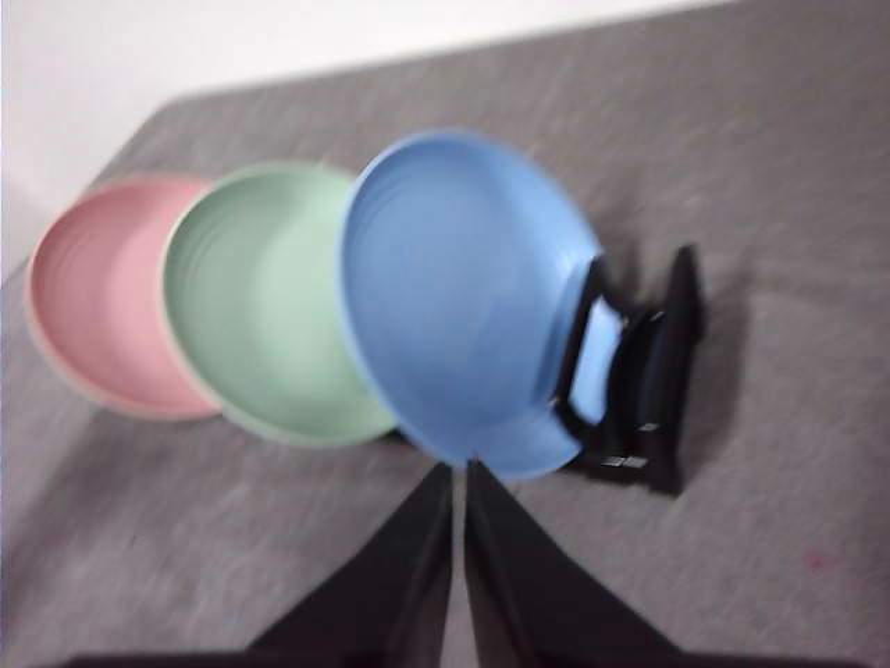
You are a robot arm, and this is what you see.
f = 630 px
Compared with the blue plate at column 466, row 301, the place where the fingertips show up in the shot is lower.
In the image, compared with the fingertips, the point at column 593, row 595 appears lower.
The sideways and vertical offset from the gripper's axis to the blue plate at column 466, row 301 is 0.6 cm to the right and 4.6 cm down.
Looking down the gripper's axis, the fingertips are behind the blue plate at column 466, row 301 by 25.2 cm.
